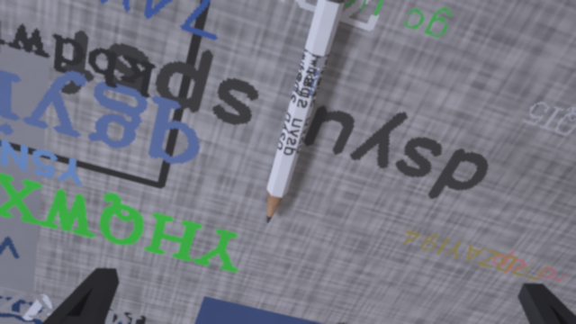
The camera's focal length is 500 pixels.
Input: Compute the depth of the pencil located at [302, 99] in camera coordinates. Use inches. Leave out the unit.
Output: 7.2
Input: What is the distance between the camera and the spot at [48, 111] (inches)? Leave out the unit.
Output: 7.7
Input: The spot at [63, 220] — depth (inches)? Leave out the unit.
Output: 9.0
